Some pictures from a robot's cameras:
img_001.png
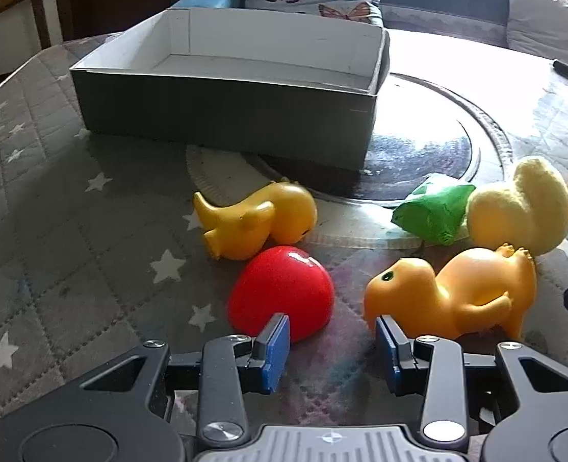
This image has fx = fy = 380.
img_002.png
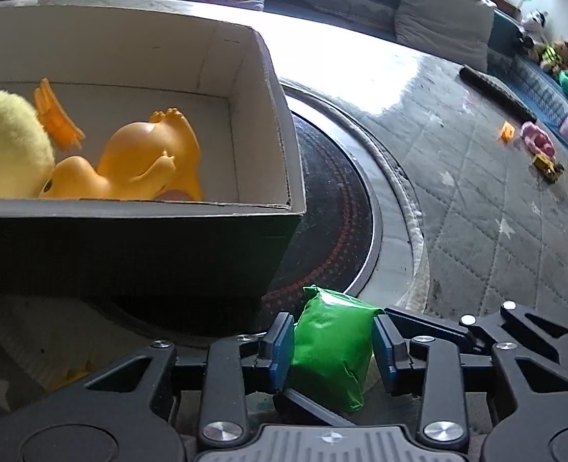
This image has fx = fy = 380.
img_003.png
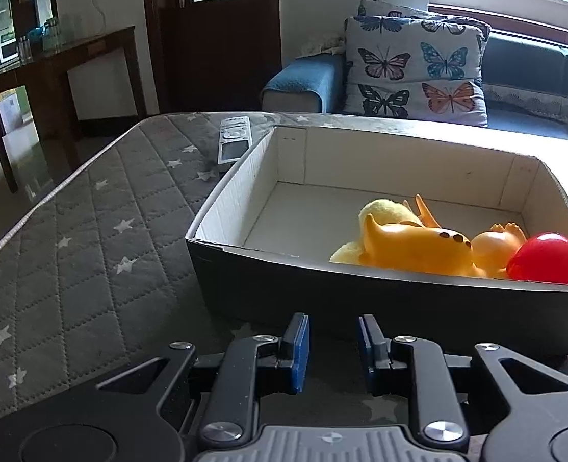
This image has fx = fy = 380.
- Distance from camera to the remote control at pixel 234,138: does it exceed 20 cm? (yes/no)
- Yes
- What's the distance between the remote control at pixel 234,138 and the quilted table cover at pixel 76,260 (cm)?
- 27.0 cm
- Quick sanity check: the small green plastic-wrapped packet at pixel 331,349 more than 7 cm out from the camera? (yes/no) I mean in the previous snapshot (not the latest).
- Yes
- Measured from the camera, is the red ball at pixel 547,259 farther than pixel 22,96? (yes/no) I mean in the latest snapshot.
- No
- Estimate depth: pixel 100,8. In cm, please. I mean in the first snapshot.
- 192.3 cm
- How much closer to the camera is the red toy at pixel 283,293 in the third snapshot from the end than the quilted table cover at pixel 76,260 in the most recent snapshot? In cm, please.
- 16.1 cm
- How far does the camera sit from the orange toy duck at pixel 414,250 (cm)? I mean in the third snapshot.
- 21.2 cm
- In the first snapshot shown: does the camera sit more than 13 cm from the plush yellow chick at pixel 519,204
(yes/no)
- Yes
